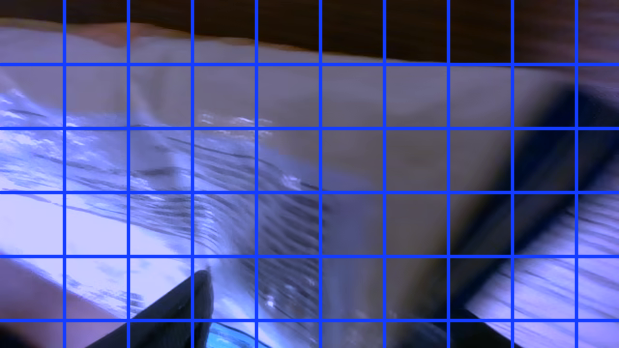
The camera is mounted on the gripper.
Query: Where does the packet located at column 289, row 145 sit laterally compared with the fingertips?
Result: left 0.4 centimeters
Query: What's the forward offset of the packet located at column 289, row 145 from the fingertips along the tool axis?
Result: 0.6 centimeters
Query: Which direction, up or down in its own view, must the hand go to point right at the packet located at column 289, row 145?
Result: up
